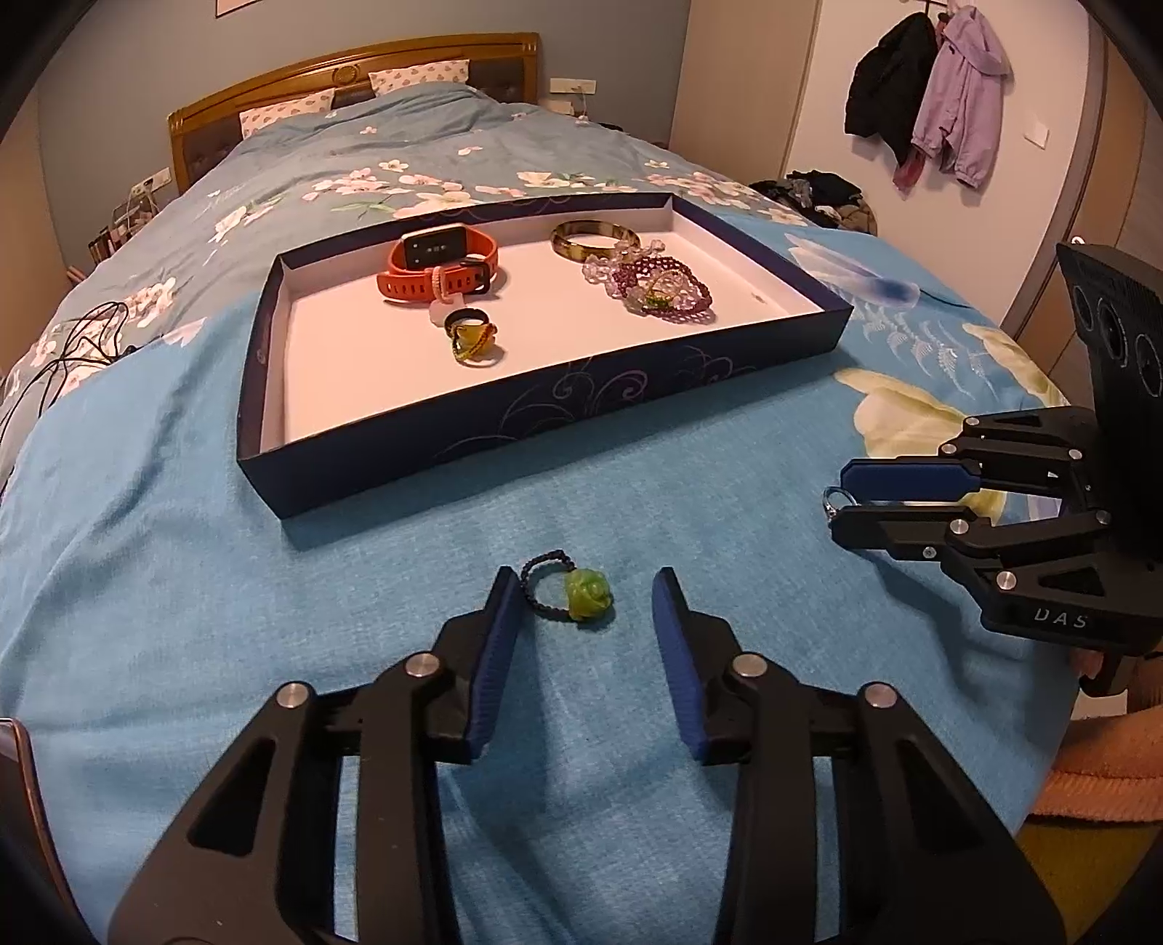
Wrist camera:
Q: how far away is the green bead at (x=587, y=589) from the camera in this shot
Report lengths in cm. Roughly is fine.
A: 12
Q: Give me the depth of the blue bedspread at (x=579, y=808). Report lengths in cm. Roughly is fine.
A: 9
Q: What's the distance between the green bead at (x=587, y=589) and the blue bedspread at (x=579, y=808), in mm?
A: 62
